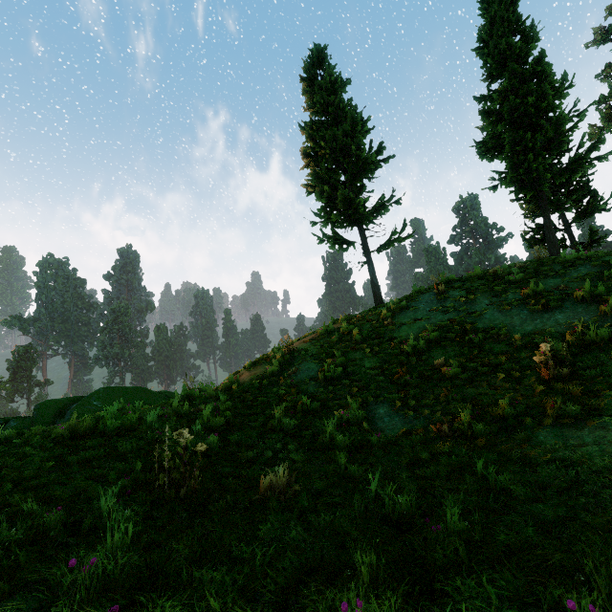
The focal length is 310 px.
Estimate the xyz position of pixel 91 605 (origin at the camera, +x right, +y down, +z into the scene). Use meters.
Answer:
(-1.32, 1.84, 1.88)

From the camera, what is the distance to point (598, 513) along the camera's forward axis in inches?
94.7

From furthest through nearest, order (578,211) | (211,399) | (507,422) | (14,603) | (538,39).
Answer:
(578,211)
(538,39)
(211,399)
(507,422)
(14,603)

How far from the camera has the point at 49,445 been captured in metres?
4.94

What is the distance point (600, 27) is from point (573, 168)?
52790 mm

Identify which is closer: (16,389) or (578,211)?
(578,211)

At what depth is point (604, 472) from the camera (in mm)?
3014

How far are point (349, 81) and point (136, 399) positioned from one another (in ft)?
65.8

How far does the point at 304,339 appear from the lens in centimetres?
1341

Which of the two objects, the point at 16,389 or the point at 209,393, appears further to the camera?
the point at 16,389

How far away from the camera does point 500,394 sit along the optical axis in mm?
5844

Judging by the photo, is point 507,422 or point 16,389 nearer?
point 507,422

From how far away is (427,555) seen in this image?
200 cm

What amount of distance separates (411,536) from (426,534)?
0.39 ft

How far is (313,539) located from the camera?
2.48 m

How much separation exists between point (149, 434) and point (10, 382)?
9621 cm

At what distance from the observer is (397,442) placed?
4.86 m

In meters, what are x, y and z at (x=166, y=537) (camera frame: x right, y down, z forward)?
(-1.16, 1.93, 2.54)

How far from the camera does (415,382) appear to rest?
725 centimetres

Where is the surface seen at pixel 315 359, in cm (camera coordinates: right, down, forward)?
(31, 179, 1034)

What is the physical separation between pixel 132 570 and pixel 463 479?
3129mm

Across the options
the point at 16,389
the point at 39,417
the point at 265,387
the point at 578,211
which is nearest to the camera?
the point at 265,387

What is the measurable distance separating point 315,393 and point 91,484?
5365 mm
